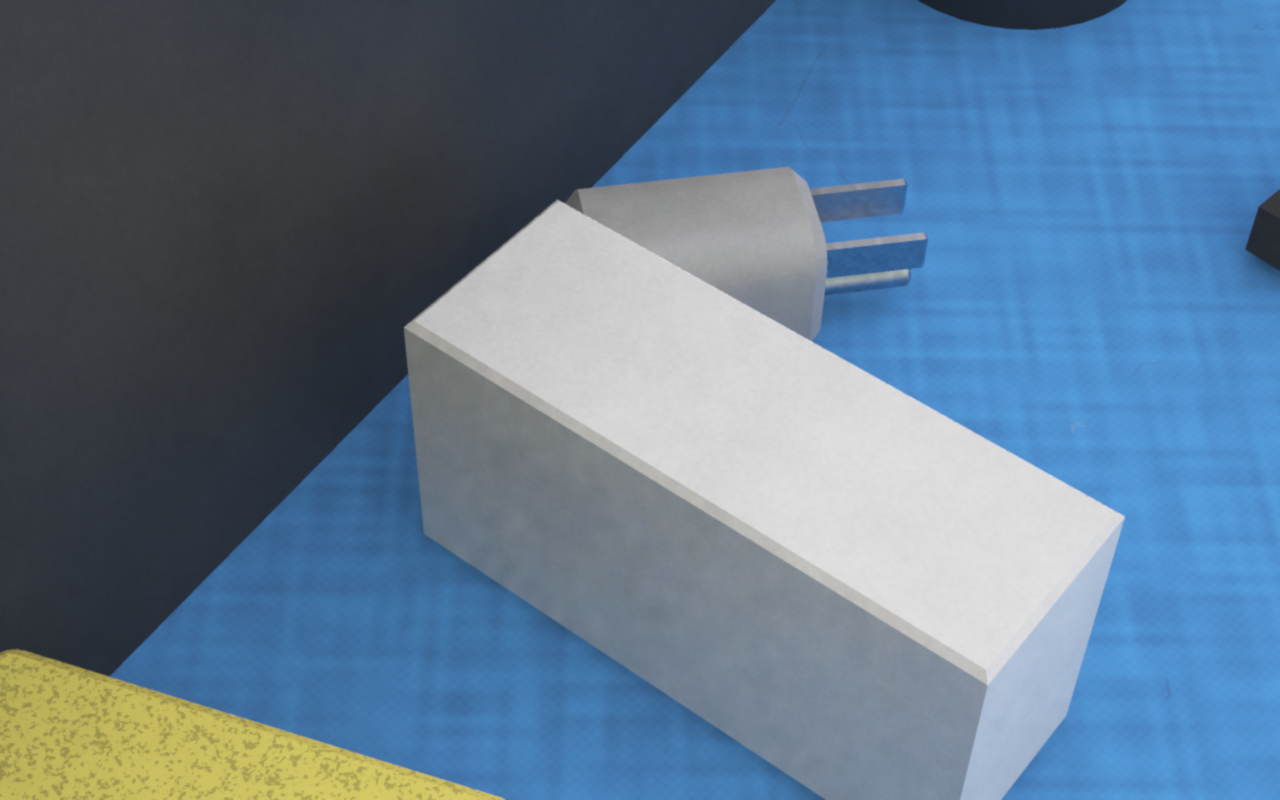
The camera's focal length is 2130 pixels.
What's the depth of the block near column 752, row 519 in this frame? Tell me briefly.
Approximately 26.4 cm.

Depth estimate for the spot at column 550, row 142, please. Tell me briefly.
It's about 35.2 cm away.

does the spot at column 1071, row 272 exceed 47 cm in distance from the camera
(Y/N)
N

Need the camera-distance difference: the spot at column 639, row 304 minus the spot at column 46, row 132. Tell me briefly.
It's 4.7 cm farther away.

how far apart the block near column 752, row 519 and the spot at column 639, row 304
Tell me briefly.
Somewhere around 4.0 cm.

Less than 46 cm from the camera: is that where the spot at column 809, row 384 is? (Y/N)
Y

